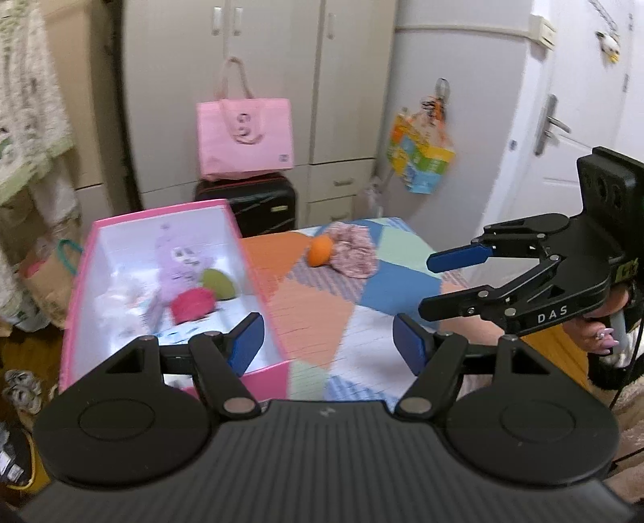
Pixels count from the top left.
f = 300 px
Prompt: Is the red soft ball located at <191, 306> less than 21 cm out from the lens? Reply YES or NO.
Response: NO.

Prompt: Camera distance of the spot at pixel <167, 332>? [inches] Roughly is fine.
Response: 12 in.

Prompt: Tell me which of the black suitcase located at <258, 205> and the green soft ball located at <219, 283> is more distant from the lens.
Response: The black suitcase.

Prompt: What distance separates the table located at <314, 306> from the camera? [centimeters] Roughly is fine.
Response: 41 cm.

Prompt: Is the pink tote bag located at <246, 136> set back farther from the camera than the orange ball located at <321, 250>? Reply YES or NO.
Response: YES.

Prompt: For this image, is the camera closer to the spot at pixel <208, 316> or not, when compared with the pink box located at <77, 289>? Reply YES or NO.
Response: NO.

